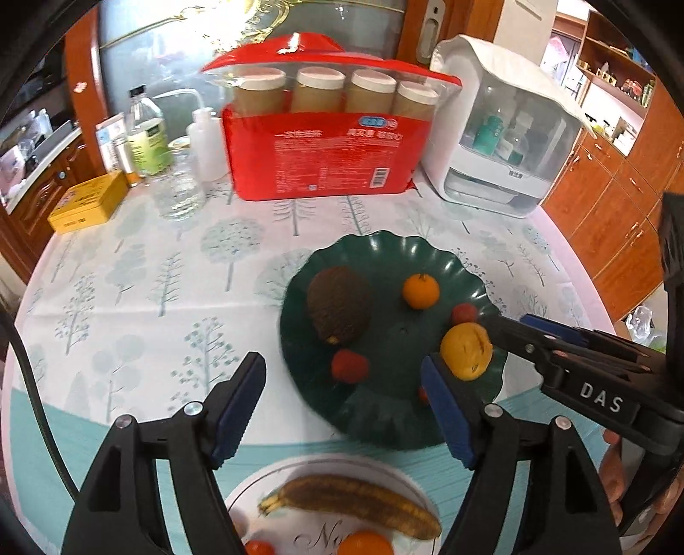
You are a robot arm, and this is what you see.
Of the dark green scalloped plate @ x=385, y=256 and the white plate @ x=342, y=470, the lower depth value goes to the white plate.
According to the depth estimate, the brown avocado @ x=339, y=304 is 0.220 m from the camera.
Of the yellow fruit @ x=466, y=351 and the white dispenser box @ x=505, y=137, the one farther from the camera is the white dispenser box.
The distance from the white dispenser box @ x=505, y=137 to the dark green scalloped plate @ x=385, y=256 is 0.306 m.
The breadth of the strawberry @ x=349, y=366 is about 0.033 m.
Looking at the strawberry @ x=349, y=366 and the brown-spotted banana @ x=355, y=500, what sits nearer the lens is the brown-spotted banana.
